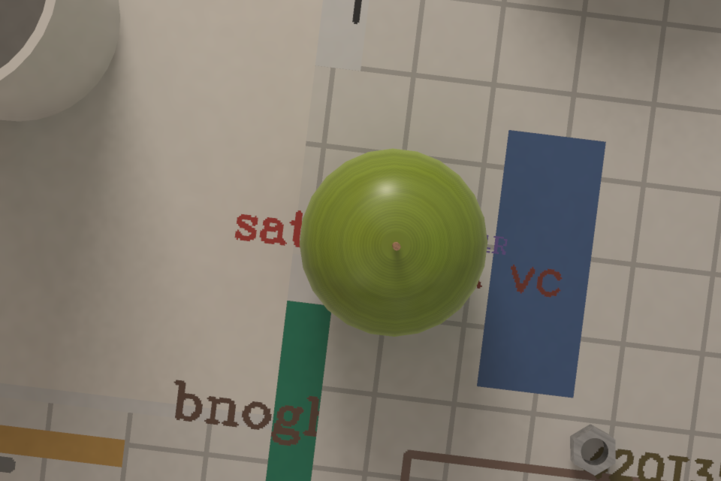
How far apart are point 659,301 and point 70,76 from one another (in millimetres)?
239

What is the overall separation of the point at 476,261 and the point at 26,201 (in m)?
0.179

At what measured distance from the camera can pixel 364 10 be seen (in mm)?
468

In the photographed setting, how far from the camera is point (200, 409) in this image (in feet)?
1.553

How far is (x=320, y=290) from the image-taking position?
42.7cm

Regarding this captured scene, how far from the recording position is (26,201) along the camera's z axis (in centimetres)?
47.1

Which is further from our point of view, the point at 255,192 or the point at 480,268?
the point at 255,192

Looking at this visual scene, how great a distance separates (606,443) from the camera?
1.527ft

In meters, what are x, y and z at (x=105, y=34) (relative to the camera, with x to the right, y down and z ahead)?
(-0.094, -0.076, 0.447)

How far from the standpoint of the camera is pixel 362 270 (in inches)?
16.18

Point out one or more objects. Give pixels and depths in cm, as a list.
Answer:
- nut (602, 460): 46.8 cm

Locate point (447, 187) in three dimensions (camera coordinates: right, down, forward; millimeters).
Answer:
(30, -18, 419)

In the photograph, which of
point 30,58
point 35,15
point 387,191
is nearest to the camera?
point 30,58

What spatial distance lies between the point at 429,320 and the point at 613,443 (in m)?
0.098

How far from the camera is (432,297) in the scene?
1.363 ft

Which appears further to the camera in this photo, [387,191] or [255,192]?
[255,192]

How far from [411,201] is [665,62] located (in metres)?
0.129

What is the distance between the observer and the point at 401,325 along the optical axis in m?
0.423
